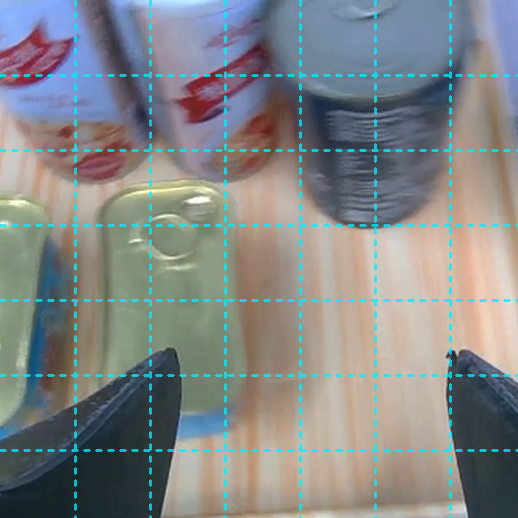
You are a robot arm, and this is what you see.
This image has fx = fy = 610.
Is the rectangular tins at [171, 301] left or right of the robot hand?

Left.

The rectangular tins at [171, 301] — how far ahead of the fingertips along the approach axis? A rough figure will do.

7cm.

